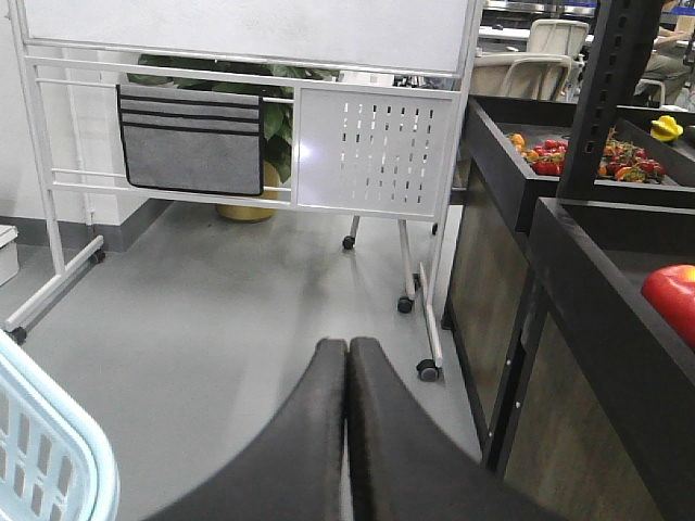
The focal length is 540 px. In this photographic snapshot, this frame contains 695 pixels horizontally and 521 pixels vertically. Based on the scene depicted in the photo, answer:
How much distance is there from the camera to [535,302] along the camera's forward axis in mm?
931

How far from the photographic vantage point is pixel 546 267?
78.5 cm

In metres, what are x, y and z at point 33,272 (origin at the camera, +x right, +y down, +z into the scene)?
(-1.120, 0.105, 1.953)

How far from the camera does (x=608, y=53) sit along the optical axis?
760mm

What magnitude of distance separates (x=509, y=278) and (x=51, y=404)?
3.460 feet

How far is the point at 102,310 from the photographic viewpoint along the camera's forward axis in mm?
1763

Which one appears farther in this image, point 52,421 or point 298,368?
point 298,368

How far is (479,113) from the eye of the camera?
1.34m

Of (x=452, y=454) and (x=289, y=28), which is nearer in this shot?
(x=452, y=454)

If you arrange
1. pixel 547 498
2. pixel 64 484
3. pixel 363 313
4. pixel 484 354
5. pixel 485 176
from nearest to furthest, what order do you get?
1. pixel 64 484
2. pixel 547 498
3. pixel 485 176
4. pixel 484 354
5. pixel 363 313

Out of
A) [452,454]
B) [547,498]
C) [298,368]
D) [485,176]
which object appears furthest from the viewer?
[298,368]

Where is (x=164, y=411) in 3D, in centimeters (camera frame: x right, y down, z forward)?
(-46.0, 43.1, 138.5)

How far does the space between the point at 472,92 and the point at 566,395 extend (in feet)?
3.28

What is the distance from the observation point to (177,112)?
155.9 cm

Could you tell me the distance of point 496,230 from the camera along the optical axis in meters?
1.23

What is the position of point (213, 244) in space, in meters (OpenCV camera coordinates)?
(-0.537, 0.004, 2.203)

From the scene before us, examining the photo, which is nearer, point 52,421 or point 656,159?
point 52,421

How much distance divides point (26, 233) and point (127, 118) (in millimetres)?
870

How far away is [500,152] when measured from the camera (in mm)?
1105

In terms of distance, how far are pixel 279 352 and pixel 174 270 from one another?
0.64 metres

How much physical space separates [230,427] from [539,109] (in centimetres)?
120.9

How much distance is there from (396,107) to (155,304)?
1027 mm

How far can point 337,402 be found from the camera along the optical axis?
0.09 meters
